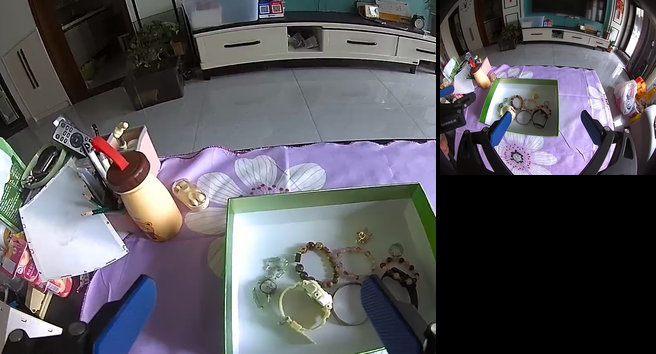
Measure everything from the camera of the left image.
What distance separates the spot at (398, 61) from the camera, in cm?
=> About 139.8 cm
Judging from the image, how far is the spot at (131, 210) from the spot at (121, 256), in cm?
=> About 7.6 cm
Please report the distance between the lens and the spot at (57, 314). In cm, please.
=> About 33.4 cm
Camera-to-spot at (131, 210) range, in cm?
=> About 33.7 cm
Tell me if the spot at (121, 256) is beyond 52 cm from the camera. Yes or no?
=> No
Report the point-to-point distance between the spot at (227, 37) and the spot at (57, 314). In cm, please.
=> About 165.4 cm
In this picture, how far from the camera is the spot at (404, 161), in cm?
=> About 38.6 cm
